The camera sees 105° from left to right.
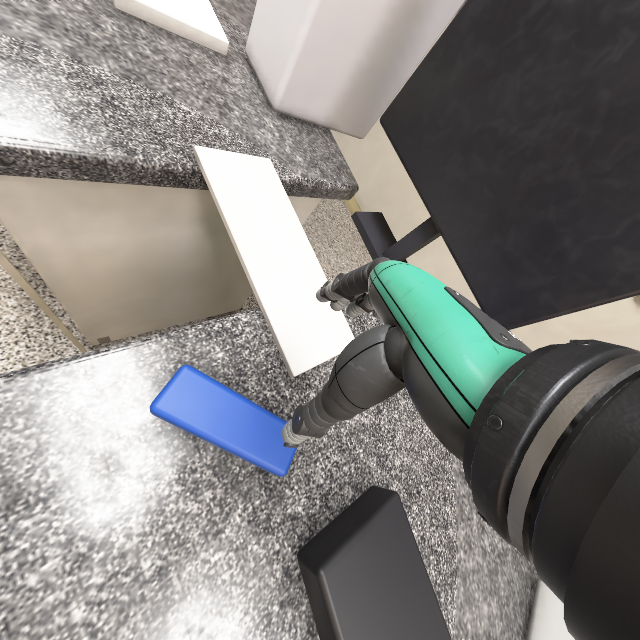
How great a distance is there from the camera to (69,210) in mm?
456

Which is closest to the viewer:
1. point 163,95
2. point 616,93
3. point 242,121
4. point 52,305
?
point 616,93

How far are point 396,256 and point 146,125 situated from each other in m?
0.557

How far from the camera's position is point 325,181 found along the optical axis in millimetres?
653

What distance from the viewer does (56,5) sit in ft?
1.319

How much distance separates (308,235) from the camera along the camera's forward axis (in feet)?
6.854

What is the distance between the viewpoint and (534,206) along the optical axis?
0.392 meters

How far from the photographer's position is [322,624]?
28.3cm

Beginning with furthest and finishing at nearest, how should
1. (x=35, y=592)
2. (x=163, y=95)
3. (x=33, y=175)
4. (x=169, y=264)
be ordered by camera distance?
(x=169, y=264), (x=163, y=95), (x=33, y=175), (x=35, y=592)

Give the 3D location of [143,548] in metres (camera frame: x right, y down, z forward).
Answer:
(-0.180, 0.234, 0.248)

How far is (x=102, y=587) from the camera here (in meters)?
0.226

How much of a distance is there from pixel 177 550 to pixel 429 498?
0.434 meters

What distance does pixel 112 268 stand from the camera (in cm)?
65.8

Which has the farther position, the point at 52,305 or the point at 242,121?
the point at 52,305

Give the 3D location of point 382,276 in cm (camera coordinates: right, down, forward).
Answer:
(3.1, -2.2, 12.0)

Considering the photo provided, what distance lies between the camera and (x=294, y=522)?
1.085 feet

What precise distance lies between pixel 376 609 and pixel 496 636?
1.244ft

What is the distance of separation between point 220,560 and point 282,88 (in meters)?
0.887

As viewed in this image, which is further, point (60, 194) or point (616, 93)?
point (60, 194)

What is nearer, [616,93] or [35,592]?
[35,592]

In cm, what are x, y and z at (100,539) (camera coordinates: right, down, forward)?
(-21.3, 21.3, 23.5)

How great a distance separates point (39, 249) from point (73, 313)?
0.362m

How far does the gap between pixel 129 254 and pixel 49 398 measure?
0.513 metres
